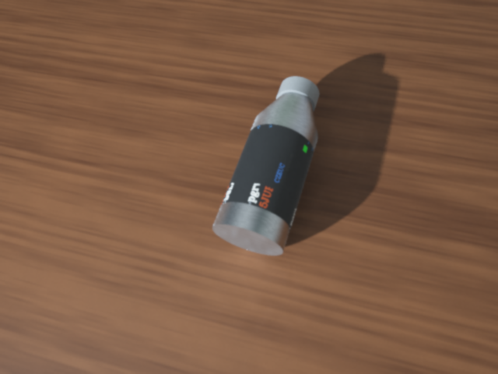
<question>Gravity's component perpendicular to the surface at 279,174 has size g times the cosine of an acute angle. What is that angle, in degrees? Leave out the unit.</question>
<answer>23</answer>
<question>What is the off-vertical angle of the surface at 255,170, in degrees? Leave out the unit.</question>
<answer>76</answer>
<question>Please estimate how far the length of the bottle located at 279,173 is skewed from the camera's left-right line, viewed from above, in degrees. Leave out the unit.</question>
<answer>71</answer>
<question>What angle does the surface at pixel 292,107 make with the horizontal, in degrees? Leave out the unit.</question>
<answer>24</answer>
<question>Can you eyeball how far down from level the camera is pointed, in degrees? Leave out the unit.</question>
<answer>64</answer>
